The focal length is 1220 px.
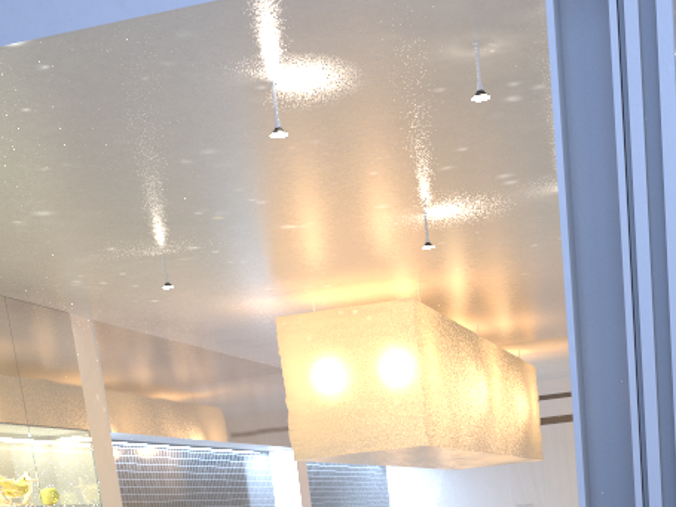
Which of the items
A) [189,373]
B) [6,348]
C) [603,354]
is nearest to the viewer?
[603,354]

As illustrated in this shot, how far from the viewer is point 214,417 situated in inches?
197

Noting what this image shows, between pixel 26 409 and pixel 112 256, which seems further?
pixel 26 409

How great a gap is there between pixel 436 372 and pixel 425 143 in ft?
4.96

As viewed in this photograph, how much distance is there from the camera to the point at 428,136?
8.80 ft

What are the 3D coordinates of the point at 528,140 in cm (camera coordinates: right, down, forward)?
(38, -21, 277)

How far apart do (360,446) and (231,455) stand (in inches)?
61.1

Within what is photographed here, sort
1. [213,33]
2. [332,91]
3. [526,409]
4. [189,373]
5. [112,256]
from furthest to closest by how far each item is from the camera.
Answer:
[526,409] > [189,373] > [112,256] > [332,91] > [213,33]

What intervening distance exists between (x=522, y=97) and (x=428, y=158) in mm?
360

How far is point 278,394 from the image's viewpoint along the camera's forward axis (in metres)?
5.72

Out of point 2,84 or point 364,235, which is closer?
point 2,84

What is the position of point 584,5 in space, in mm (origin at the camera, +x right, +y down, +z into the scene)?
(330, -299, 1926)

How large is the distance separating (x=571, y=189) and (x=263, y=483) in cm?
400

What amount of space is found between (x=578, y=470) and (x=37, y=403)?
2370mm

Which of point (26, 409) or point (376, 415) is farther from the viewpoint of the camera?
point (376, 415)

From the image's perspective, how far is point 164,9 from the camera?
2031 mm

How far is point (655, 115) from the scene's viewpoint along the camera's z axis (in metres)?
1.83

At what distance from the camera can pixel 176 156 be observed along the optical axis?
2.68 metres

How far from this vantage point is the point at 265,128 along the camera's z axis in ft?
8.39

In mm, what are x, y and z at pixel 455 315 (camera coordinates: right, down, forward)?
(418, 194, 4837)

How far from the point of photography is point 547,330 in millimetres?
5439

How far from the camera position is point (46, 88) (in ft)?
7.47

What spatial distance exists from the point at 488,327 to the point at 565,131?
3357 millimetres
